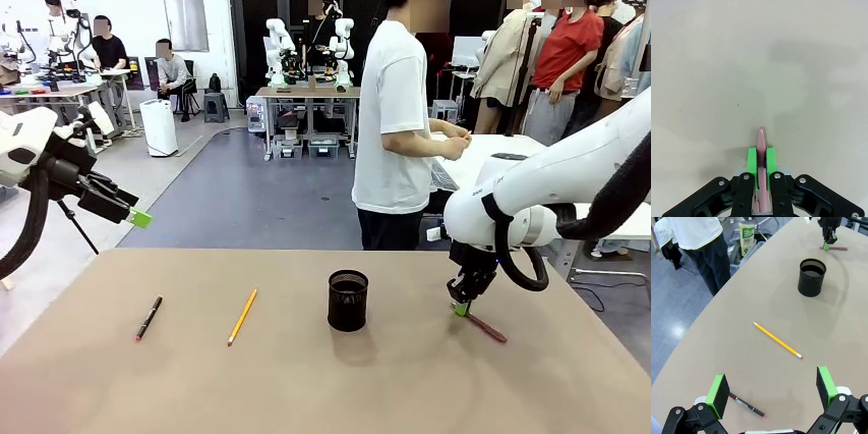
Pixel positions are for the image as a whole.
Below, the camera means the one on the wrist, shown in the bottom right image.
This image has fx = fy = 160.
Input: Which sits closer to the camera, point (684, 354) or point (734, 401), in this frame?
A: point (734, 401) B: point (684, 354)
Output: A
Input: Let me know whether the black pen seen at (748, 405) is farther from the camera than 90 centimeters.
A: No B: Yes
Output: A
Input: Taking 100 centimeters as the threshold, is the holder seen at (812, 277) beyond it from the camera?
A: No B: Yes
Output: A
Input: Checking: how far is point (690, 330) from my camera right now?
A: 53.5 centimeters B: 18.2 centimeters C: 31.2 centimeters D: 10.6 centimeters
Output: A
Input: Along the viewing direction, how far away is point (665, 379)?
A: 46.7 centimeters B: 79.1 centimeters
Output: A
